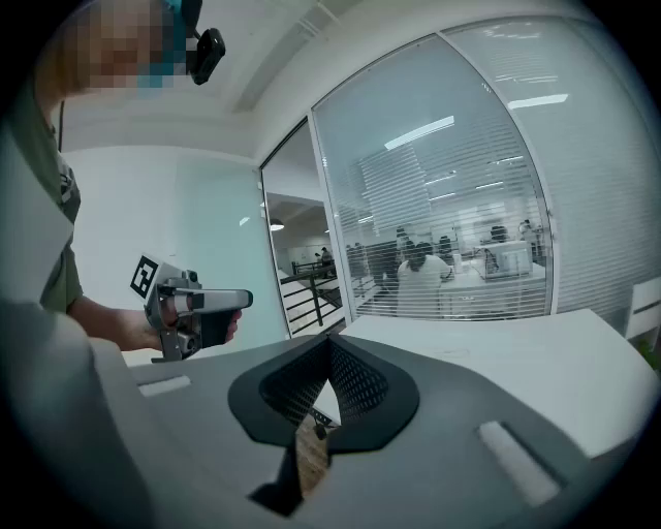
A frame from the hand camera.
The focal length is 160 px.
Query: I'd like the distance from the camera to point x=256, y=132. Reply in plain English.
Result: Point x=256, y=132 sits 1.24 meters from the camera.
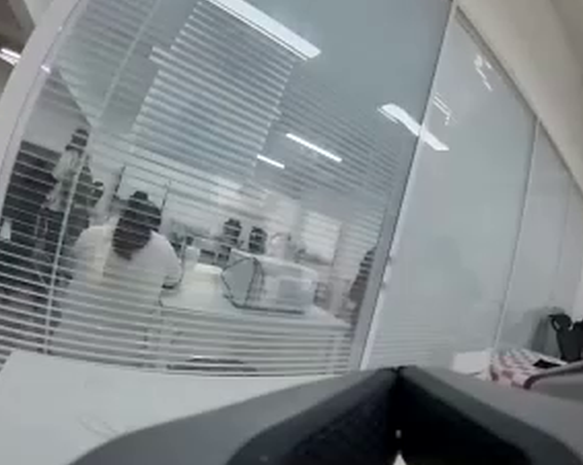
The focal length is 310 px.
Query: I'd like the distance from the camera to point x=291, y=303. Reply in plain English.
Result: Point x=291, y=303 sits 0.90 meters from the camera.
